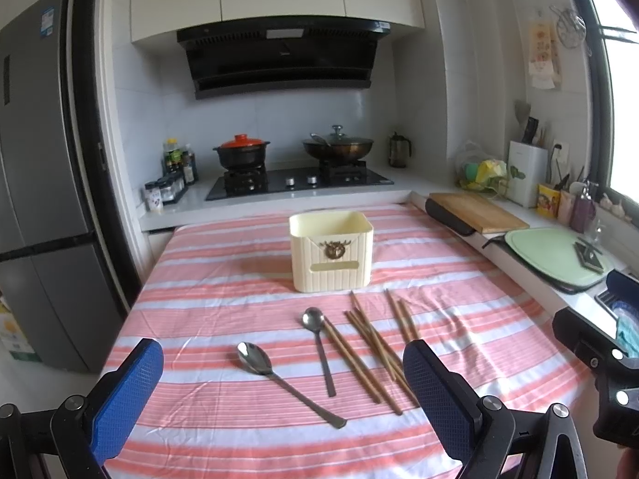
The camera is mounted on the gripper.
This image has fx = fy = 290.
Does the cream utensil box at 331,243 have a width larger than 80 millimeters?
yes
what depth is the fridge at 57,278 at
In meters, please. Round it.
0.95 meters
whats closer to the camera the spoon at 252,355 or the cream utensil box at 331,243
the spoon
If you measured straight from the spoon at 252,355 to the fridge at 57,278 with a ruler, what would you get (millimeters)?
1076 millimeters
